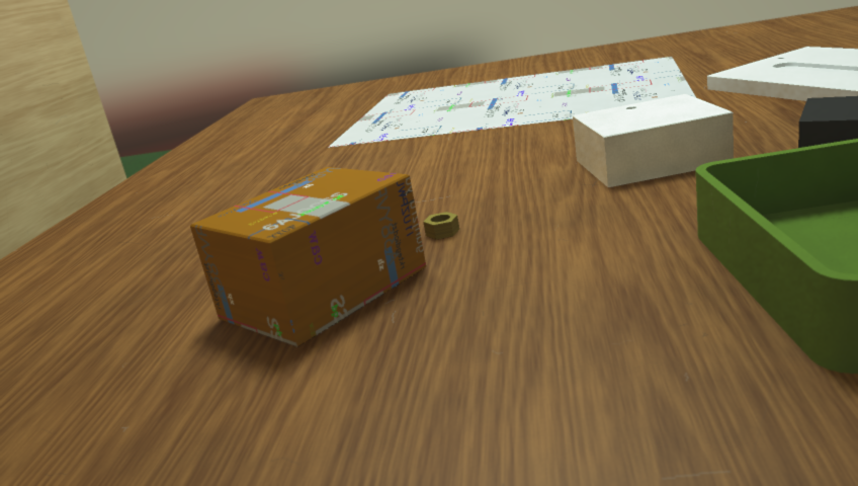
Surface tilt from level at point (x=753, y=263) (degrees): 90 degrees
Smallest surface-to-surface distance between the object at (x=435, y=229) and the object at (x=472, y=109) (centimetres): 20.9 cm
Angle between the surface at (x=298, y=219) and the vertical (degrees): 90 degrees
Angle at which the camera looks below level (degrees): 22 degrees
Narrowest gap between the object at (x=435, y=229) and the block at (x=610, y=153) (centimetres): 9.0 cm
